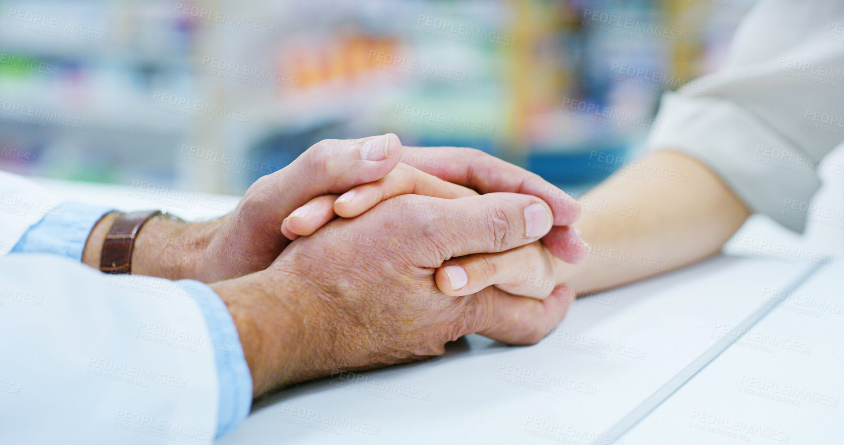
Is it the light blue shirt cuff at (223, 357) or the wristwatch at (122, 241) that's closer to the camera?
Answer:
light blue shirt cuff
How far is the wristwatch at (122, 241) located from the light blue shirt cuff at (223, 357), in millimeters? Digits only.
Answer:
265
